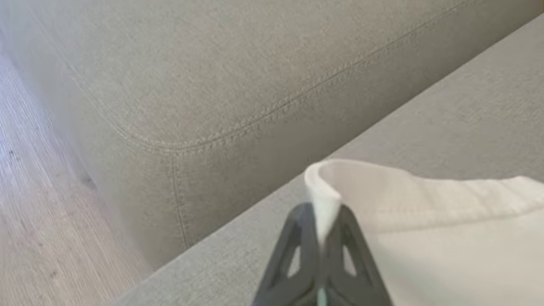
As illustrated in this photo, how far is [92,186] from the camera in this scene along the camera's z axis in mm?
849

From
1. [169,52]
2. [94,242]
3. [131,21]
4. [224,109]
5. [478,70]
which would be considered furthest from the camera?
[94,242]

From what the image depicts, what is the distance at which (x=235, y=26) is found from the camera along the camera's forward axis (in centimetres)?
45.8

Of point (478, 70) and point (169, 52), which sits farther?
point (169, 52)

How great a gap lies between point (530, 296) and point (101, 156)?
395 mm

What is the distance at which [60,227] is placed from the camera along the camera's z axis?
0.80 meters

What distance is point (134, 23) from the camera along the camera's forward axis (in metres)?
0.49

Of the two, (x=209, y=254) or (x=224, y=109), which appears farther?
(x=224, y=109)

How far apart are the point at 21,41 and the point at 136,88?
1.004ft

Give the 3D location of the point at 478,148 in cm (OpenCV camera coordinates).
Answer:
(13.0, -0.3, 27.5)

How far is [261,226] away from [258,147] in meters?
0.13

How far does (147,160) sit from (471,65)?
288 millimetres

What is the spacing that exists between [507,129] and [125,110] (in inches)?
12.63

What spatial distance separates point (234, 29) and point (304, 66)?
83mm

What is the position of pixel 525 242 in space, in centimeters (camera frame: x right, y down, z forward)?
(10.9, 3.8, 18.3)

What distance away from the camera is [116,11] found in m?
0.52

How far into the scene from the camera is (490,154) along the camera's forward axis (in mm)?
267

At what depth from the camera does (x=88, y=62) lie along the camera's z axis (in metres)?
0.49

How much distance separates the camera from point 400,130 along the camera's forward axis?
1.040ft

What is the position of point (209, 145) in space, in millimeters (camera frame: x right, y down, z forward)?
(-51, -6, 390)

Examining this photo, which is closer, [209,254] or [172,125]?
[209,254]

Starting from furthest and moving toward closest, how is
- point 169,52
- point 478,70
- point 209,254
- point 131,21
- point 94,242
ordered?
1. point 94,242
2. point 131,21
3. point 169,52
4. point 478,70
5. point 209,254

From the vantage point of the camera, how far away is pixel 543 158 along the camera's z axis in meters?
0.25
